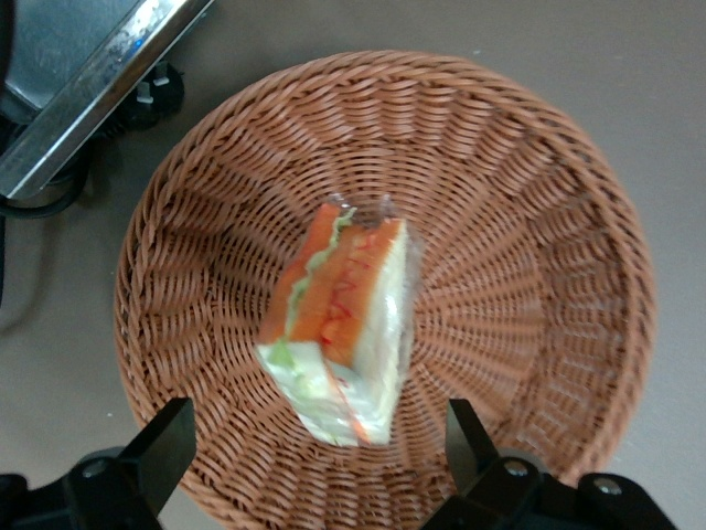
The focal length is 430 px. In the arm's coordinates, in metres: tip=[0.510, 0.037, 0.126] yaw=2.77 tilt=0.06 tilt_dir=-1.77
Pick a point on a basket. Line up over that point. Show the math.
Basket: pixel (533, 311)
Going straight down, the gripper lands at: (326, 398)
Error right in the image ≈ 0.124 m
Error up in the image ≈ 0.013 m
Image right, in the arm's axes = (cos(yaw), sin(yaw)) = (cos(2.77), sin(2.77)) = (-0.932, 0.363)
Image up, in the arm's axes = (-sin(yaw), cos(yaw)) = (-0.363, -0.932)
Move = error right × image right + error up × image up = 0.124 × (-0.932, 0.363) + 0.013 × (-0.363, -0.932) = (-0.120, 0.033) m
Target = tip + move = (0.510, 0.037) + (-0.120, 0.033) = (0.390, 0.070) m
Distance to move = √((-0.120)² + 0.033²) = 0.124 m
Already lined up (within 0.02 m)? 0.124 ≥ 0.02, so no
